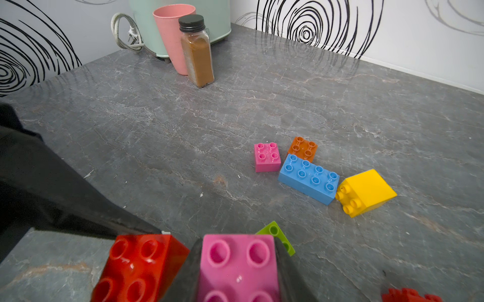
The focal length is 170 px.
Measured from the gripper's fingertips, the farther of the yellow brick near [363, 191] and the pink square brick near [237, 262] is the yellow brick.
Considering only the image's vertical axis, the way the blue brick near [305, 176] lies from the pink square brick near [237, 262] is up.
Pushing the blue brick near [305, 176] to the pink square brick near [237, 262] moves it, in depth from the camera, closer
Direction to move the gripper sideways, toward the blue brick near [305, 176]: right.
